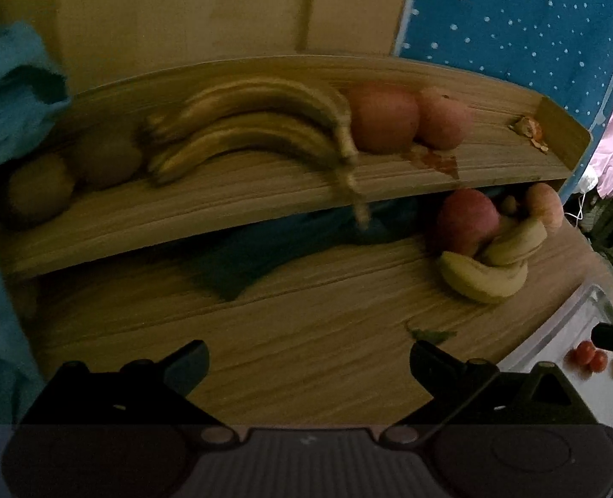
Please tell me whether the spot at pixel (415, 39) or the spot at pixel (201, 404) is farther from the camera. Answer: Farther: the spot at pixel (415, 39)
How far from the camera would you say the spot at pixel (372, 315) is? Answer: 24.1 centimetres from the camera.
Not the pixel distance, the real one: how far is the spot at pixel (511, 341) from the spot at pixel (372, 315)? Answer: Somewhere around 14.0 centimetres.
Is the spot at pixel (511, 341) more than 40 centimetres from where the picture was taken? Answer: nope
camera to the spot at pixel (311, 230) distance pls Answer: Around 23.3 centimetres.
